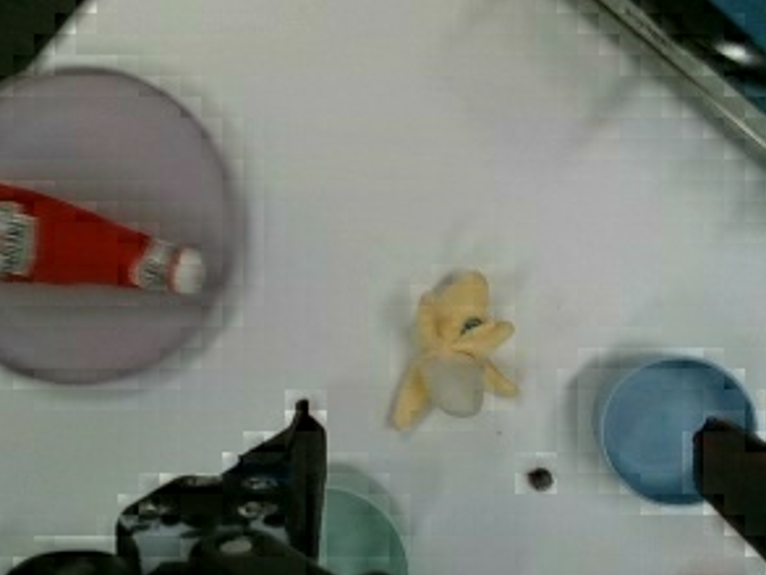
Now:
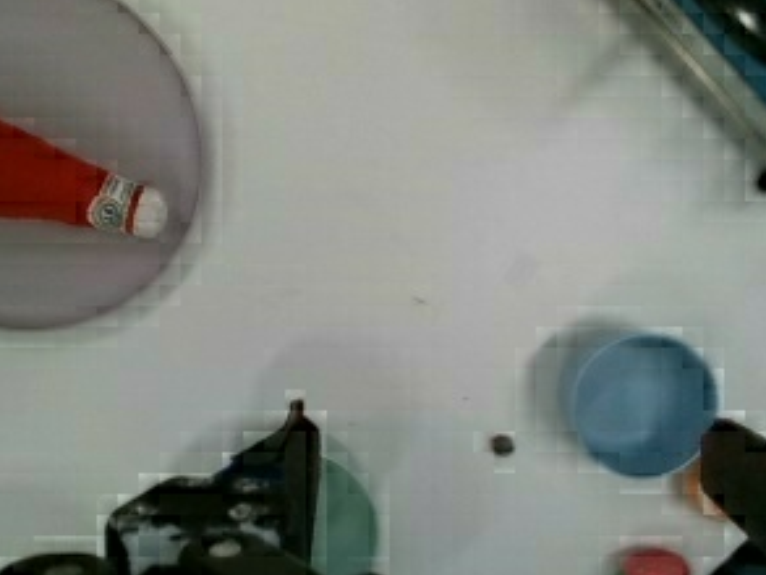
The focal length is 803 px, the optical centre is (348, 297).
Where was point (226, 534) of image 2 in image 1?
on the gripper
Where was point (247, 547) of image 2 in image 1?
on the gripper
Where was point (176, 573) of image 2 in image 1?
on the gripper
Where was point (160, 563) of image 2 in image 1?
on the gripper
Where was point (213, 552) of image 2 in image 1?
on the gripper
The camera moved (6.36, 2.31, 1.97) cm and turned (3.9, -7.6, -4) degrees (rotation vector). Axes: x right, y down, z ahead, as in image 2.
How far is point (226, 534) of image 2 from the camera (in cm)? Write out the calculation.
Match in image 1: it moves with the camera, so can't triangulate
Depth: about 10.4 cm
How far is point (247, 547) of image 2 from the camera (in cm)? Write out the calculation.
Match in image 1: it moves with the camera, so can't triangulate
Depth: about 10.0 cm
